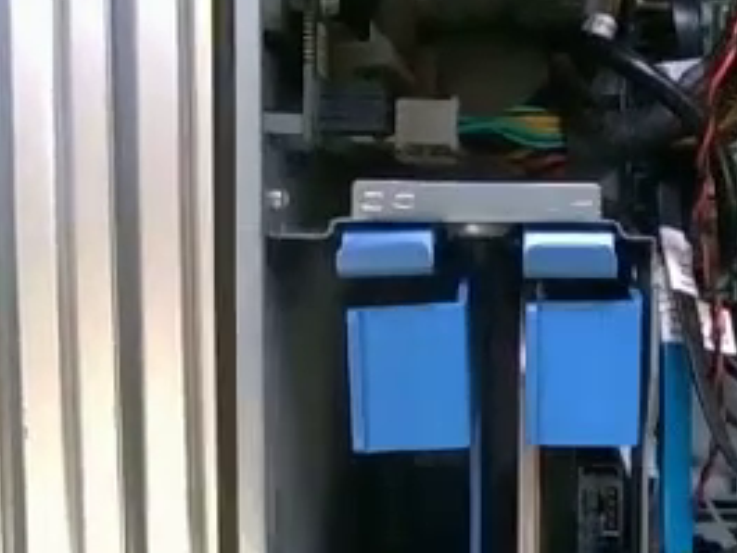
How far back from the lens is the disk near (577, 521)?
Answer:
200 mm
Which one is more distant from the lens: the spot at (435, 301) or the spot at (171, 284)?
Answer:
the spot at (171, 284)
Along the viewing direction, how far away is the spot at (190, 332)?
Answer:
364 mm
How far is the spot at (343, 43) from where the picture was taken?
Answer:
222 mm
